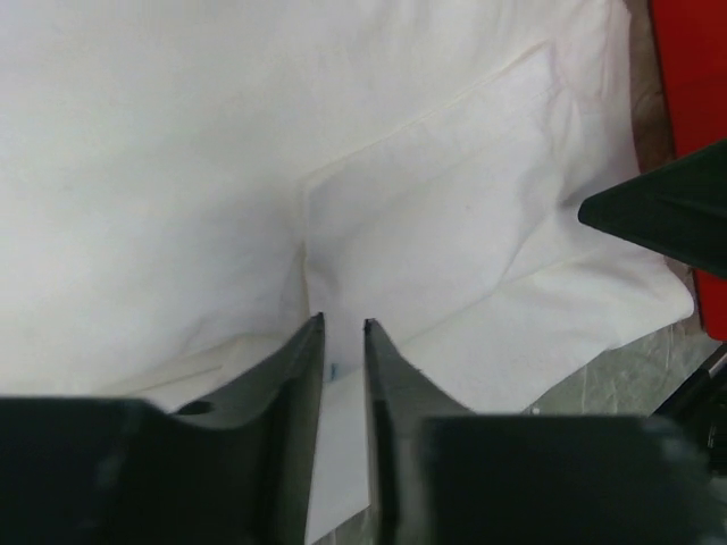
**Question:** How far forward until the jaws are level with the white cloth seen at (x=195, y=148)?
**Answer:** Something like 0.06 m.

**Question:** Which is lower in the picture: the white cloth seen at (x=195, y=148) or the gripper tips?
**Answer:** In the picture, the gripper tips appear lower than the white cloth seen at (x=195, y=148).

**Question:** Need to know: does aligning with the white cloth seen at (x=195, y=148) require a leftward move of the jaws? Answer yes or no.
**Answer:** yes

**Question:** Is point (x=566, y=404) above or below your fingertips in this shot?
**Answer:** In the shot, point (x=566, y=404) is below the fingertips.

